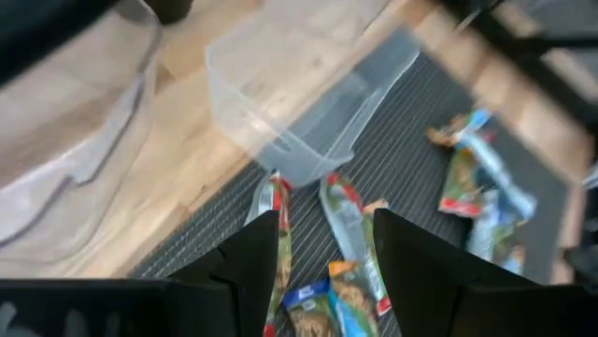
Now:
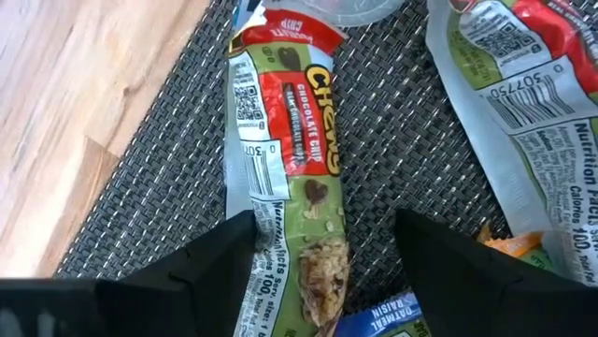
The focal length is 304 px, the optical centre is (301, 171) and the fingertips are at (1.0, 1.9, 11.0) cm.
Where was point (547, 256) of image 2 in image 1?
[358, 271]
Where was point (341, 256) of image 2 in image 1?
[288, 261]
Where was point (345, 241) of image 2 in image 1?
[292, 253]
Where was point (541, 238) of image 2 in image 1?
[354, 266]
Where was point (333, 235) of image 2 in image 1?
[289, 249]
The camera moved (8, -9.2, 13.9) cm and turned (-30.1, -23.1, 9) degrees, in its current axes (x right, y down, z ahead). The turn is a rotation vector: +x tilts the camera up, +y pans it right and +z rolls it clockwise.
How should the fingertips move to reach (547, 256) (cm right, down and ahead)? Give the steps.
Match in image 1: (358, 271)
Lens distortion: small
Corrected for the turn = (358, 271) rotated by (30.1, 23.1, -9) degrees = (507, 85)
Parallax in y = 85 - 256 = -171 px
Pixels from centre = 85 - 171 = -86 px
Depth = (focal length · move down - pixels from centre · move ahead) / parallax = (304 · (-9.2) - (-86) · 13.9) / (-171) = (-2796.8 - (-1195.4)) / (-171) = -1601.4 / (-171) = 9.4 cm
Right of the camera = (x - centre x) · depth / focal length = (547 - 301) · 9.4 / 304 = 7.6 cm
Down from the camera = (y - centre y) · depth / focal length = (256 - 171) · 9.4 / 304 = 2.6 cm
Offset = (right, down, depth) - fingertips = (7.6, 2.6, 9.4) - (1.0, 1.9, 11.0) = (6.6, 0.7, -1.6) cm
Between the fingers? no
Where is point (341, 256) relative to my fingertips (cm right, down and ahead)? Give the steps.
Match in image 1: (288, 261)
Lens distortion: small
Corrected for the turn = (288, 261) rotated by (30.1, 23.1, -9) degrees = (420, 87)
Parallax in y = 87 - 256 = -169 px
Pixels from centre = 87 - 171 = -84 px
Depth = (focal length · move down - pixels from centre · move ahead) / parallax = (304 · (-9.2) - (-84) · 13.9) / (-169) = (-2796.8 - (-1167.6)) / (-169) = -1629.2 / (-169) = 9.6 cm
Right of the camera = (x - centre x) · depth / focal length = (341 - 301) · 9.6 / 304 = 1.3 cm
Down from the camera = (y - centre y) · depth / focal length = (256 - 171) · 9.6 / 304 = 2.7 cm
Offset = (right, down, depth) - fingertips = (1.3, 2.7, 9.6) - (1.0, 1.9, 11.0) = (0.3, 0.8, -1.4) cm
Between the fingers? yes
